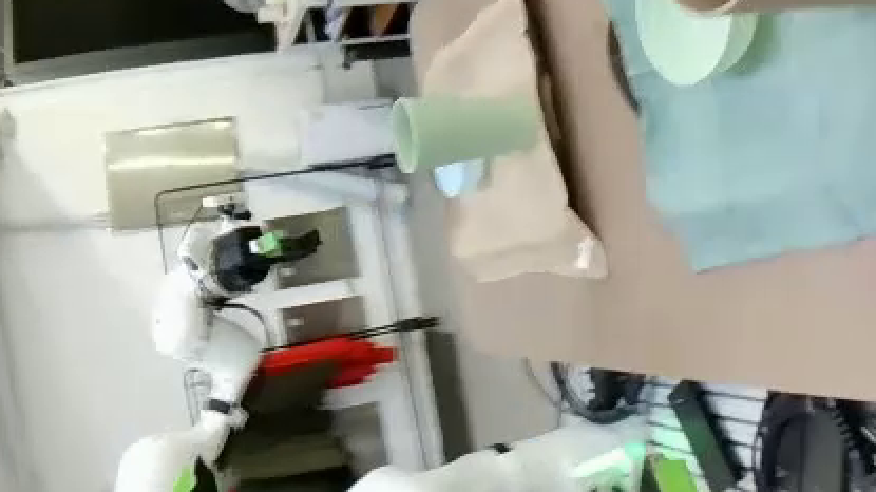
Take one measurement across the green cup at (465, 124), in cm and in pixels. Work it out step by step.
Real size ≈ 7.0 cm
Edge pixels: (465, 99), (466, 160)
Size in the image = √((466 - 465)² + (160 - 99)²) = 61 px
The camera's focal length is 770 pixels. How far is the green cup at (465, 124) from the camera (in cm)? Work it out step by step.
Depth = focal length × real size / size in the image = 770 × 7.0 / 61 = 88.4 cm
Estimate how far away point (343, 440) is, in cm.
445.5
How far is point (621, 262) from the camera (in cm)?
77.4
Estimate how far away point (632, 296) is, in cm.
76.1
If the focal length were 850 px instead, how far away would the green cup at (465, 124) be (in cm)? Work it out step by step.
Depth = focal length × real size / size in the image = 850 × 7.0 / 61 = 97.5 cm
